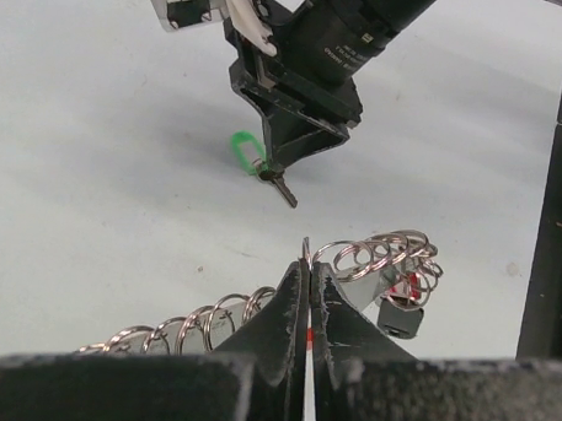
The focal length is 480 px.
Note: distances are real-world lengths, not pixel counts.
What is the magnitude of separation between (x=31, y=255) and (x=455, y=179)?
0.361 meters

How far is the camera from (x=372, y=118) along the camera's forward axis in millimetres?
470

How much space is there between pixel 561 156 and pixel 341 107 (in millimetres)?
290

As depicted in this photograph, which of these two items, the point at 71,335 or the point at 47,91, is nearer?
the point at 71,335

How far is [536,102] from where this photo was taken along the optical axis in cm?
50.1

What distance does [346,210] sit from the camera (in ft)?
1.347

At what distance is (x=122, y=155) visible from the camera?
1.400 ft

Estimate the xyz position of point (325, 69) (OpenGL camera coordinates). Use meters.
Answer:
(0.029, 0.092, -0.312)

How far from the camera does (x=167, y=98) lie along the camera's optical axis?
466 millimetres

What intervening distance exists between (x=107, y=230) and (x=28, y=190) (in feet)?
0.248

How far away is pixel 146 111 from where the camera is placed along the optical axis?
0.455 meters

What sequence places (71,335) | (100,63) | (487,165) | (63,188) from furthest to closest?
(100,63) → (487,165) → (63,188) → (71,335)

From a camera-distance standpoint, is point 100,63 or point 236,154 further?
point 100,63

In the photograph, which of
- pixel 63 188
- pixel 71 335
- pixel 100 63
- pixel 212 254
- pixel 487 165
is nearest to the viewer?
pixel 71 335

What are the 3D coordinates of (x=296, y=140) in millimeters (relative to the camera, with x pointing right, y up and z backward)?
(13, 54, -372)

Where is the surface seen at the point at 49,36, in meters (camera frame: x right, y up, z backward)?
(-0.232, 0.176, -0.500)

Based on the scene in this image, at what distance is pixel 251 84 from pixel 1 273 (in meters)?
0.231

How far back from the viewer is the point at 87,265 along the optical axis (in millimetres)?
370

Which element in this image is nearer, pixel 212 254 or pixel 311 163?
pixel 212 254

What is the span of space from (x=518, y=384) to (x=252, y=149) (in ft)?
1.348

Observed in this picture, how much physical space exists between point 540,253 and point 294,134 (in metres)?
0.244

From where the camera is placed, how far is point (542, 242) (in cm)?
41.7

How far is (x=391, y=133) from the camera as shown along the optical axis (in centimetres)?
46.1
